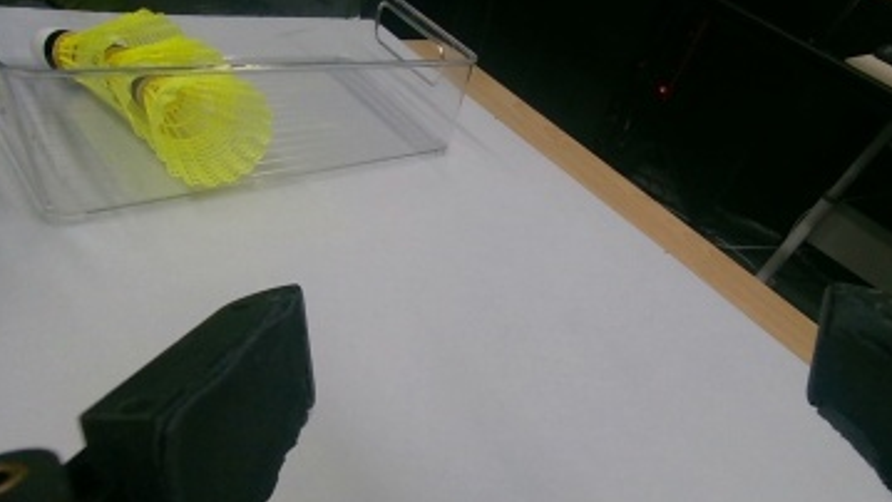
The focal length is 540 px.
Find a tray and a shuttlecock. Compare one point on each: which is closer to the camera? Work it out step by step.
Tray: pixel (311, 38), depth ≈ 44.7 cm
Shuttlecock: pixel (195, 110), depth ≈ 26.5 cm
Compare the depths: 26.5 < 44.7
Closer: shuttlecock
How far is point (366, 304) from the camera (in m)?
0.285
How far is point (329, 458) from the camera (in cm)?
21.8
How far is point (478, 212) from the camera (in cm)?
38.0
